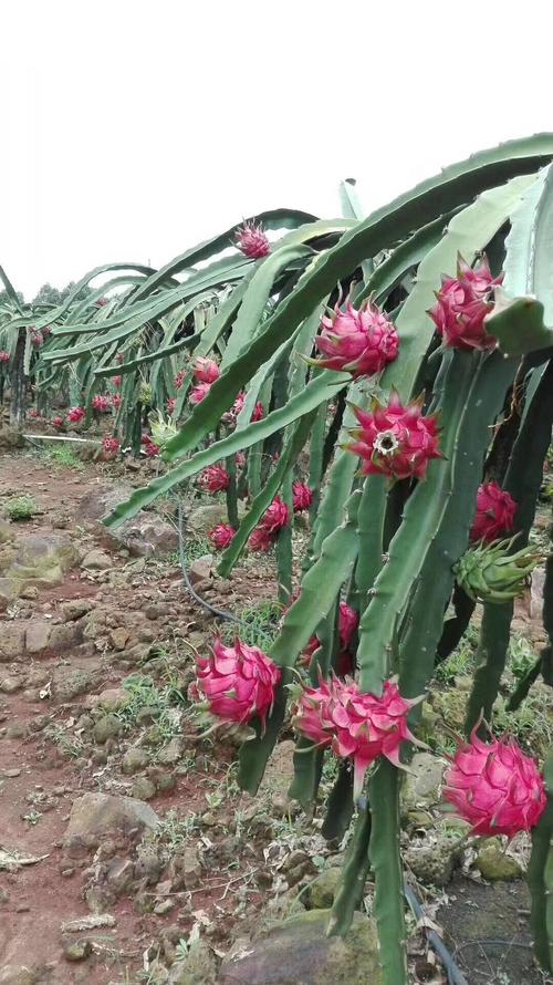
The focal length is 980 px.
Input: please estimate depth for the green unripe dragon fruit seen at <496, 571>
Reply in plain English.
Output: From the viewpoint of this photo, the green unripe dragon fruit seen at <496, 571> is 114.4 cm away.
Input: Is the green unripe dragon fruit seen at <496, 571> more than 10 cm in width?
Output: No.
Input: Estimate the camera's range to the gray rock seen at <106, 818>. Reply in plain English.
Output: From the viewpoint of this photo, the gray rock seen at <106, 818> is 200.8 cm away.
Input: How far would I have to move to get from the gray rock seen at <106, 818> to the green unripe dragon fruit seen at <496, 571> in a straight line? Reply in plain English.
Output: The Euclidean distance from the gray rock seen at <106, 818> to the green unripe dragon fruit seen at <496, 571> measures 119.8 cm.
